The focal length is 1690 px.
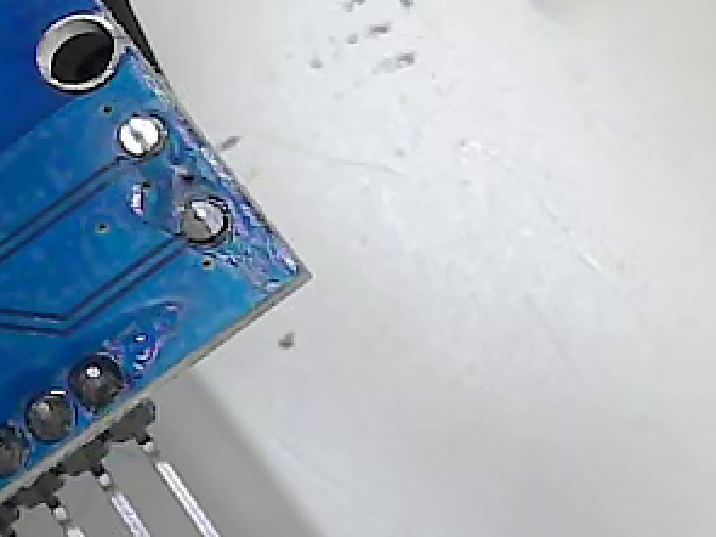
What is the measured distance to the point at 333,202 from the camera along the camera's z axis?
219 millimetres

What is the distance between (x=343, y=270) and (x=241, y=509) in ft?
0.109

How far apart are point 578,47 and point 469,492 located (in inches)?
2.44

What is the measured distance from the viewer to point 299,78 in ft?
0.736

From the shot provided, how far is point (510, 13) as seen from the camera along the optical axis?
22.5cm

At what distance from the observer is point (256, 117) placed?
0.732 ft

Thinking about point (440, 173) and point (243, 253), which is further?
point (440, 173)

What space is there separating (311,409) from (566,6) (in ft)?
0.214

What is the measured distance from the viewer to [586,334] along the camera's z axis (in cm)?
21.1

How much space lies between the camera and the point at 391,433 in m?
0.209

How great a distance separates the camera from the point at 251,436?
21.0 cm

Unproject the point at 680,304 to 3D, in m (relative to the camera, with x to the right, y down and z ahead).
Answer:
(0.041, 0.005, 0.211)

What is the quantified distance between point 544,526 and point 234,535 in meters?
0.038

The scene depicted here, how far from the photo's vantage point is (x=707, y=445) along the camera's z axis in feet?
0.673

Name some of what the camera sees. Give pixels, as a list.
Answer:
- header pins (132, 513)

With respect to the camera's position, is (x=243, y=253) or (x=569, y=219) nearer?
(x=243, y=253)

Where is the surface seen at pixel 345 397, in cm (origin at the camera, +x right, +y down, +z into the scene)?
(-0.2, 1.6, 21.1)
